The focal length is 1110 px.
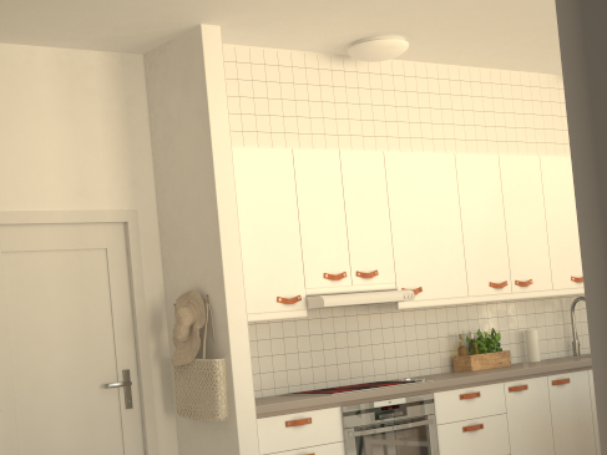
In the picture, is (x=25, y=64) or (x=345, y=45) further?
(x=345, y=45)

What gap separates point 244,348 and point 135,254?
0.86m

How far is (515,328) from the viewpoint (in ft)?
25.3

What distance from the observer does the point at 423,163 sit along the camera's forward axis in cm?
690

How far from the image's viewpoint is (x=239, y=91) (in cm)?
614

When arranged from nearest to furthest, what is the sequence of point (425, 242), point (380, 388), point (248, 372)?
point (248, 372)
point (380, 388)
point (425, 242)

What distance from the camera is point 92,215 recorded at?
19.2 feet

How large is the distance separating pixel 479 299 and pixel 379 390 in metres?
1.24

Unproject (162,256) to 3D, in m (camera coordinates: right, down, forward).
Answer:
(-0.78, 0.16, 6.07)

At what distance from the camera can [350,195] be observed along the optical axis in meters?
6.52

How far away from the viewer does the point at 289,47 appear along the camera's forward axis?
20.8 feet

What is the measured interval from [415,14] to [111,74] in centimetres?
166

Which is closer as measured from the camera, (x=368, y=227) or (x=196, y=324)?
(x=196, y=324)

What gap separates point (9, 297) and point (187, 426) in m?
1.18

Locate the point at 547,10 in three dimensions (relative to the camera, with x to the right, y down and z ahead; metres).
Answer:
(1.32, -1.17, 6.10)

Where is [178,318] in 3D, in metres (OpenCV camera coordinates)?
(-0.65, 0.47, 5.71)

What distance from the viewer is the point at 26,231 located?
18.6 feet

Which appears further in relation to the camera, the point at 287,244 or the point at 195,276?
the point at 287,244

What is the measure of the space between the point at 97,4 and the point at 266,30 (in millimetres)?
1055

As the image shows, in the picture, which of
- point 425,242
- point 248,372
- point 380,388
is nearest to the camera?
point 248,372

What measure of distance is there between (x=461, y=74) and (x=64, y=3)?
9.74 ft

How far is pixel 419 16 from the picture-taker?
597cm

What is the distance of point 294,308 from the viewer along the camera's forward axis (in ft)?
20.2
